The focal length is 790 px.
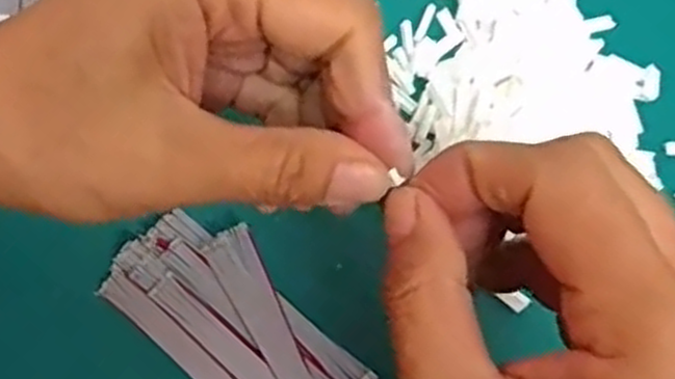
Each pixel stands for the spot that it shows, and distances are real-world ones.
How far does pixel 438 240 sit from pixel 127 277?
0.118 metres

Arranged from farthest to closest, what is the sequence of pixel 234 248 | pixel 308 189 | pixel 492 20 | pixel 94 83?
pixel 492 20, pixel 234 248, pixel 308 189, pixel 94 83

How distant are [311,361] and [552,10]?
0.512ft

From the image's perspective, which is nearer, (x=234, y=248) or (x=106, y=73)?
(x=106, y=73)

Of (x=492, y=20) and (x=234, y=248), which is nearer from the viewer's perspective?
(x=234, y=248)

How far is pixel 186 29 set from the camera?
0.578 ft

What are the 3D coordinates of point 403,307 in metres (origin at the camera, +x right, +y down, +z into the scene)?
(0.014, 0.027, 0.182)

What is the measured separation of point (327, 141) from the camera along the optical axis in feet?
0.623

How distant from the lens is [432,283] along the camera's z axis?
18.2 cm

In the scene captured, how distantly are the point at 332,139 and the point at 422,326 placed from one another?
0.048 metres

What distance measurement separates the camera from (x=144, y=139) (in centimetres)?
17.4

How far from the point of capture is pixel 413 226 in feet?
0.624

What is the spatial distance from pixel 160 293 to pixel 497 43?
0.150m

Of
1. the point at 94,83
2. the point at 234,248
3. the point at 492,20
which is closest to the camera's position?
the point at 94,83

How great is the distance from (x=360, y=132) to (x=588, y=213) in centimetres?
5.5

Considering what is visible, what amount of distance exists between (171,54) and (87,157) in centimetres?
3.0

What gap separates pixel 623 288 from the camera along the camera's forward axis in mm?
162

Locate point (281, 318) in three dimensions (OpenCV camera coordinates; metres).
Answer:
(-0.019, 0.042, 0.254)

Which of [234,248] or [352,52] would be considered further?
[234,248]

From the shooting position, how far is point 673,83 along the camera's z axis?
0.310m

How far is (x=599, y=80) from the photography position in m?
0.302

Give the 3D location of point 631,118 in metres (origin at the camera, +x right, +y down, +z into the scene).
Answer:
(0.100, -0.024, 0.299)

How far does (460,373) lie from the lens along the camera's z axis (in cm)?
17.6
